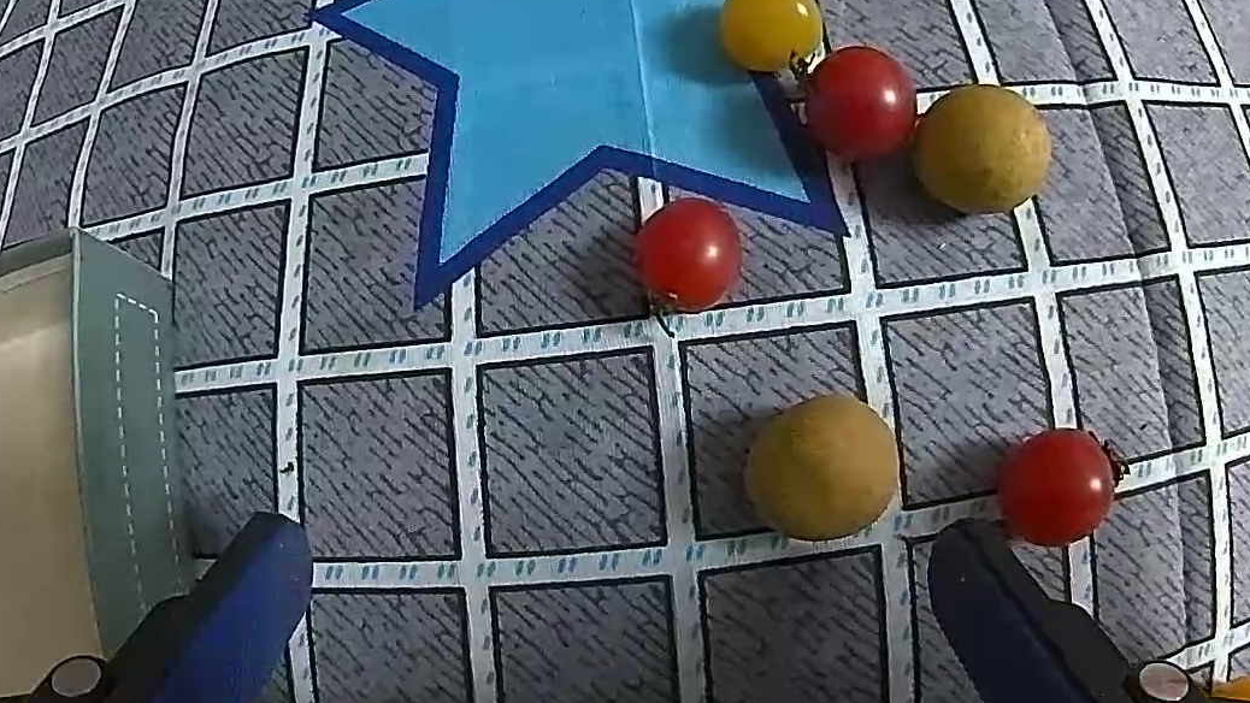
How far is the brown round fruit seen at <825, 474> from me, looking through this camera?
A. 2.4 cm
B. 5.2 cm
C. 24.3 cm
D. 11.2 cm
D.
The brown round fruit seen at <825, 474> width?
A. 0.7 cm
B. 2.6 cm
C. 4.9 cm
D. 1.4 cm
B.
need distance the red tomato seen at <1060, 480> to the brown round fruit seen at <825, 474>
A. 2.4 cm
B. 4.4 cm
B.
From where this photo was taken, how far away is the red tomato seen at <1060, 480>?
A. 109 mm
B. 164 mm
A.
